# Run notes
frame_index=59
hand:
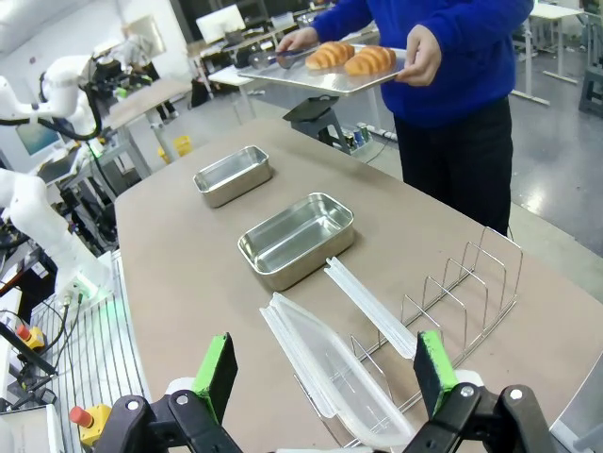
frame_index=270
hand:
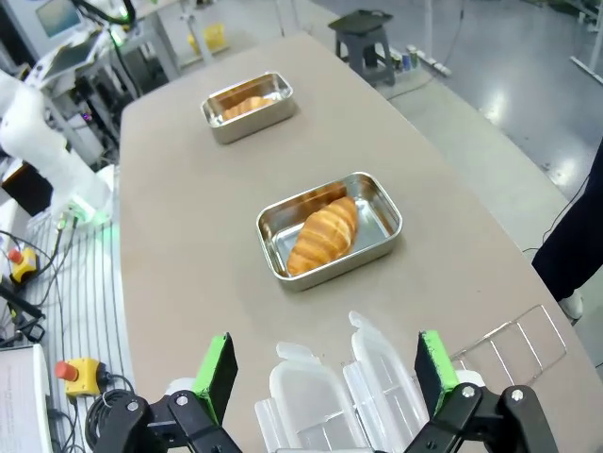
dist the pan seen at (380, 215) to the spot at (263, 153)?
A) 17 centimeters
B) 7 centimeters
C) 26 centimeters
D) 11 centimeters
C

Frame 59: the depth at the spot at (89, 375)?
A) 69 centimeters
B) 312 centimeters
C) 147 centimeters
A

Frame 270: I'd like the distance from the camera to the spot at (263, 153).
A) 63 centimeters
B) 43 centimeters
A

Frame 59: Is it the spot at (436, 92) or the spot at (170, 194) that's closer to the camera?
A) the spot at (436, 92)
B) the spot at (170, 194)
A

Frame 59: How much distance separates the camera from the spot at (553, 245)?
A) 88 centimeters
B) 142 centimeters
B

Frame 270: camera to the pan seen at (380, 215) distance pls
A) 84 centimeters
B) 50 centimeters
B

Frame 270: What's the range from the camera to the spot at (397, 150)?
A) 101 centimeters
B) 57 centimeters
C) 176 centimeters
B

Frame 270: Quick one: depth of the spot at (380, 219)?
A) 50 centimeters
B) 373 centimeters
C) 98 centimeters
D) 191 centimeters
A

